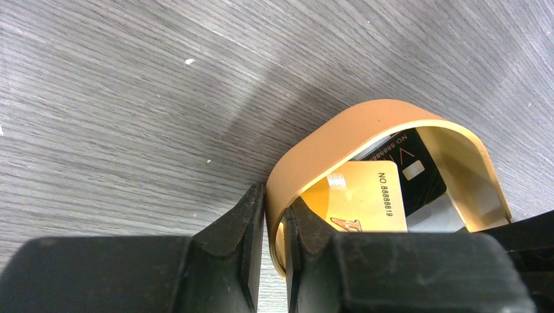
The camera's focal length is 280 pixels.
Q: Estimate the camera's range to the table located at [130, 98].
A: Somewhere near 11.0 centimetres.
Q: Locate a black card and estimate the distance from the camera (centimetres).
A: [421, 173], 15.2 centimetres
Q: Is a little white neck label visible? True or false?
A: False.
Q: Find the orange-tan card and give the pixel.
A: [365, 195]
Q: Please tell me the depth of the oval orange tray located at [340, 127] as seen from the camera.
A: Roughly 12.3 centimetres.
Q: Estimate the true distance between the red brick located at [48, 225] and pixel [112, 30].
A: I don't see the red brick anywhere in the frame.
